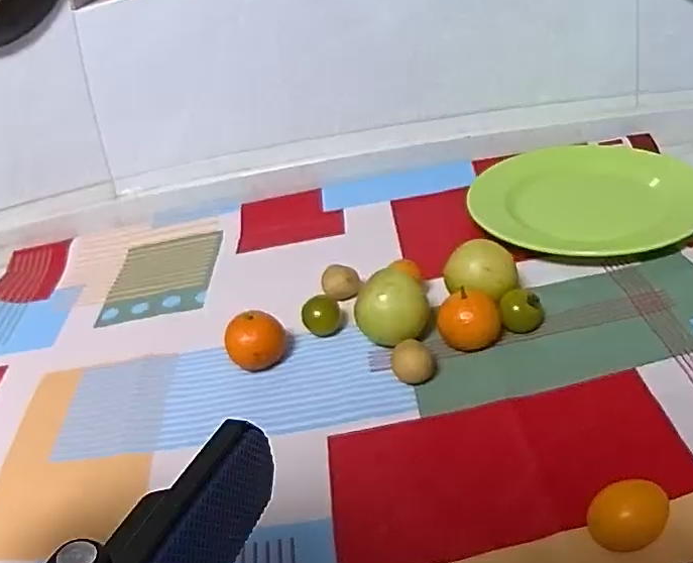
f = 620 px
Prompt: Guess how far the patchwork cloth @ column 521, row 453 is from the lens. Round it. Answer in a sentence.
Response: The distance from the camera to the patchwork cloth @ column 521, row 453 is 0.31 m.

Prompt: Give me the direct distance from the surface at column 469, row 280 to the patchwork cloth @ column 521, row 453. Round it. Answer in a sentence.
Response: The patchwork cloth @ column 521, row 453 lies at a distance from the surface at column 469, row 280 of about 0.13 m.

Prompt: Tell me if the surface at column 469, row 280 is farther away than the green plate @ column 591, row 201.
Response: no

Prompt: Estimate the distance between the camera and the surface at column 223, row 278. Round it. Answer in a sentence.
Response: The camera sees the surface at column 223, row 278 at a depth of 0.54 m.

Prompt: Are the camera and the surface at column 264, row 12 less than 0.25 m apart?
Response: no

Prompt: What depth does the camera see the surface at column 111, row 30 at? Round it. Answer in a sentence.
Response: In this image, the depth of the surface at column 111, row 30 is roughly 0.57 m.

